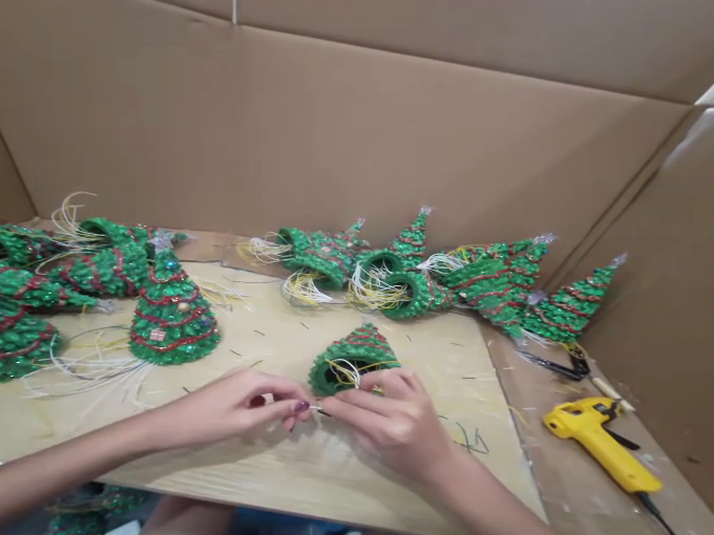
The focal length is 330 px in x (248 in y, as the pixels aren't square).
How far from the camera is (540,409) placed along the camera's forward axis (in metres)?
0.411

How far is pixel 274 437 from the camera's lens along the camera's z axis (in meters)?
0.294

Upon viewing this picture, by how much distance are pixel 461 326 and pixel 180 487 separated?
18.85 inches

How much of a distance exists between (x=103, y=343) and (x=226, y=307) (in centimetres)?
16.3

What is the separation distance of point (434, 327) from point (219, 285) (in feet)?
1.199

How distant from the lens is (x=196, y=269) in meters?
0.571

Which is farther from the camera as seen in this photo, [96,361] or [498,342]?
[498,342]

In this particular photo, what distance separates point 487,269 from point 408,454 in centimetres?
42.6

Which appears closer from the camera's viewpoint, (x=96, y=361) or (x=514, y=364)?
(x=96, y=361)

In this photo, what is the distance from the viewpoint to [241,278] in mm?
560

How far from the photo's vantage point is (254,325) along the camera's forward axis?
0.455 meters

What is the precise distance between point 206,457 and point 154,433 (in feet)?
0.338

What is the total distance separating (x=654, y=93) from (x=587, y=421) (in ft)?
2.071

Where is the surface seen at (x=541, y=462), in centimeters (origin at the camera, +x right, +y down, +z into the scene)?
(19.7, 27.6, 33.6)

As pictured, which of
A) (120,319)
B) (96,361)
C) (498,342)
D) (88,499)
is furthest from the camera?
(88,499)

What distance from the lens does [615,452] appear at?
339 millimetres

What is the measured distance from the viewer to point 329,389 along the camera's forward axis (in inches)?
13.39

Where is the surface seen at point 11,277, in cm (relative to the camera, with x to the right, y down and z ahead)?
(-40.3, 1.5, 35.9)

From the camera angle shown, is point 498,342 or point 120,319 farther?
point 498,342

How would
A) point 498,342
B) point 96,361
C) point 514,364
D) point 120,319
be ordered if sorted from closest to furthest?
point 96,361, point 120,319, point 514,364, point 498,342

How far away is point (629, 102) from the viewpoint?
1.965 feet

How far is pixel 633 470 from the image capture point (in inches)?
12.72

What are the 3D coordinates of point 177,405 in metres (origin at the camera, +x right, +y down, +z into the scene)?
(-0.130, 0.132, 0.216)
